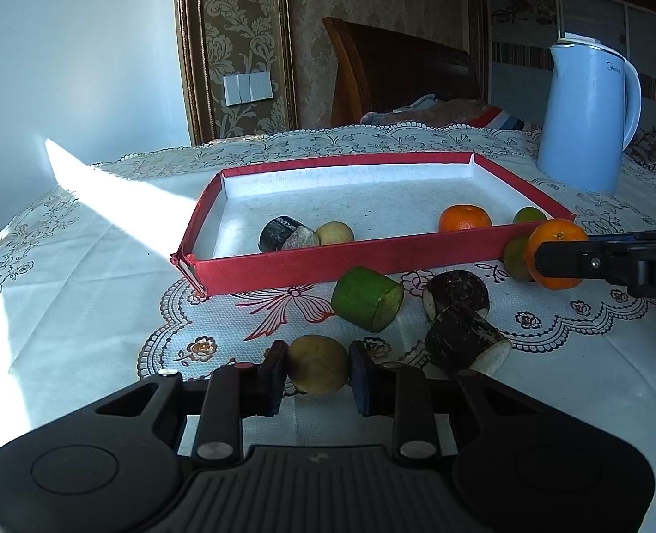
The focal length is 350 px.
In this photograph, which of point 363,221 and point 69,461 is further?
point 363,221

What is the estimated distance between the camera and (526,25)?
2359 mm

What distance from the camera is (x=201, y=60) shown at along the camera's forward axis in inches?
29.21

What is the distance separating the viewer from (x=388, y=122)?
115.5 centimetres

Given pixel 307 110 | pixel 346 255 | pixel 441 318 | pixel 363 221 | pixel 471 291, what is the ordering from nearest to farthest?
pixel 441 318 → pixel 471 291 → pixel 346 255 → pixel 363 221 → pixel 307 110

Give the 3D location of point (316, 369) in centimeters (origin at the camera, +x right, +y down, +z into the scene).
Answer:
(-0.5, 4.1, 13.5)

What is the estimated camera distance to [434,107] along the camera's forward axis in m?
1.395

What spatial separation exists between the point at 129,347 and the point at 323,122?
1247 mm

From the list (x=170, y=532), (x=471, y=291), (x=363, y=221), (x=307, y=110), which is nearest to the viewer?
(x=170, y=532)

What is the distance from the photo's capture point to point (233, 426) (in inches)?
2.70

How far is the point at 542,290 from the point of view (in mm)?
220

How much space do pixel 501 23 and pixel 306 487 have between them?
392.2 cm

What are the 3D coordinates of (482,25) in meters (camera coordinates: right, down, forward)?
(1.416, -2.174, 2.334)

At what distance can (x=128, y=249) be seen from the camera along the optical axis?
28.6 cm

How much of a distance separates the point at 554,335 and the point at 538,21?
3.723 m

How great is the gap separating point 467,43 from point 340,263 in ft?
9.365

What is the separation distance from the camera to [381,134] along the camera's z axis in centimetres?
62.3

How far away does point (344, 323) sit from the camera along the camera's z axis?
202 mm

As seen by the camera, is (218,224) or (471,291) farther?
(218,224)

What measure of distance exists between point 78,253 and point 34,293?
0.067m

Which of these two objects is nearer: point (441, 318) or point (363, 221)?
point (441, 318)

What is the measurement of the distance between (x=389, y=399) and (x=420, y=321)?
0.107 m

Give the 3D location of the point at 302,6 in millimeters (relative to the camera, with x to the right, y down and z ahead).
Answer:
(-81, -927, 978)
